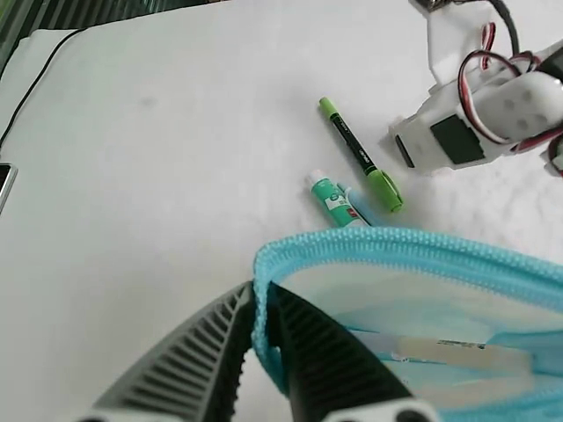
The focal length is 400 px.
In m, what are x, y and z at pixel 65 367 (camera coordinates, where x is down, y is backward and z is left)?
(0.129, -0.322, 0.167)

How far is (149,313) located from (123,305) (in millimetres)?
23

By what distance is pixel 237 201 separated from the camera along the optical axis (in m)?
0.326

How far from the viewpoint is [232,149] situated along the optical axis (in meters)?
0.332

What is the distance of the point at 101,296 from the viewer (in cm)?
33.0

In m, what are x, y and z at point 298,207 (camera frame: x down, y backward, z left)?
(0.001, -0.314, -0.019)

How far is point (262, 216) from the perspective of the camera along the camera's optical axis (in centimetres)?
32.0

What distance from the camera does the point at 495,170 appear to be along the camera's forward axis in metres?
0.292

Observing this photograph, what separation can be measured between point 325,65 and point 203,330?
0.268 m

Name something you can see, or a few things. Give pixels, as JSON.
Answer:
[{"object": "pouch", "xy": [396, 251]}]

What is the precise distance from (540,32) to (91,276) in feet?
1.326

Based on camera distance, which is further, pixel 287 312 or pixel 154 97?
pixel 154 97

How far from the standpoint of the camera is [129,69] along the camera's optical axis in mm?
353

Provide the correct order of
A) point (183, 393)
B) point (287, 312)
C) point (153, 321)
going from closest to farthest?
point (183, 393) < point (287, 312) < point (153, 321)

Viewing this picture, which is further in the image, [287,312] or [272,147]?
[272,147]

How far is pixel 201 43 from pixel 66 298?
24.3 cm

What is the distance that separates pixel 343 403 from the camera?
0.086 m

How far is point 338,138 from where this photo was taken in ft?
1.026
